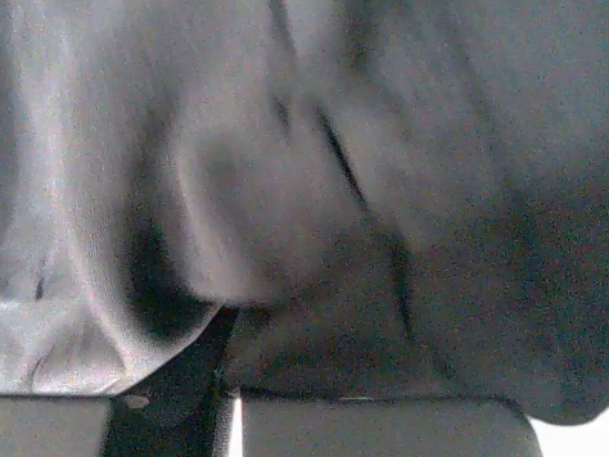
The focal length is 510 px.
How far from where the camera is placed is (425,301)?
0.125 metres

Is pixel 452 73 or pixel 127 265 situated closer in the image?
pixel 452 73

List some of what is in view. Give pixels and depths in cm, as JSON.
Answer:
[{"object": "dark fabric", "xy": [276, 193], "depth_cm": 12.2}]

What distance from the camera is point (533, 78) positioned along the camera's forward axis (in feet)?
0.314

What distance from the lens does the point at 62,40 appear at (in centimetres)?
12.4

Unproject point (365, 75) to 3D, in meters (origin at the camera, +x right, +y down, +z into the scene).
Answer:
(0.012, -0.031, 0.105)

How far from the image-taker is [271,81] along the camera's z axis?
112 millimetres

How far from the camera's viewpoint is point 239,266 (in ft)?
0.419

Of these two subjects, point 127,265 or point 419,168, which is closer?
point 419,168

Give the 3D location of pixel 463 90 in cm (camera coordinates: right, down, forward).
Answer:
(3.1, -2.7, 10.1)

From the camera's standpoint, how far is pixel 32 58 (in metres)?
0.134

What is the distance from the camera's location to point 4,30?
0.137m

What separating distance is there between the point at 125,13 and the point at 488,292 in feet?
0.351

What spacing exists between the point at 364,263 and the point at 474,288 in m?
0.027

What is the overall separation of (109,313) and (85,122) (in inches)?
2.07

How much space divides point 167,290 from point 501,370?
90 mm

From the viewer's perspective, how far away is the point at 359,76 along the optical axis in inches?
4.16

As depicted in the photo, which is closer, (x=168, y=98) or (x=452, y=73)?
(x=452, y=73)
